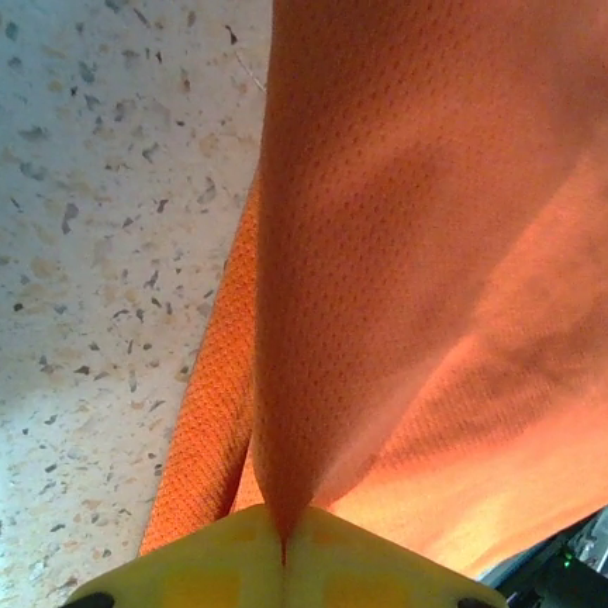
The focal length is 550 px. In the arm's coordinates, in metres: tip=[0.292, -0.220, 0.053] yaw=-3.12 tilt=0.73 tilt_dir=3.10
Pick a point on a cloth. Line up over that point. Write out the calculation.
Cloth: at (467, 323)
Where the gripper would land: (157, 423)
Offset right in the image ≈ 0.077 m
Offset up in the image ≈ 0.008 m
Image right, in the arm's axes = (cos(yaw), sin(yaw)) = (cos(-3.12), sin(-3.12)) = (-1.000, -0.022)
Image up, in the arm's axes = (-sin(yaw), cos(yaw)) = (0.022, -1.000)
Move = offset right * image right + offset up * image up = 0.077 * (-1.000, -0.022) + 0.008 * (0.022, -1.000) = (-0.077, -0.010) m
New position = tip + move = (0.292, -0.220) + (-0.077, -0.010) = (0.215, -0.230) m
Length of the move = sqrt((-0.077)^2 + (-0.010)^2) = 0.078 m
Lined up already (within 0.02 m)? 0.078 >= 0.02, so no
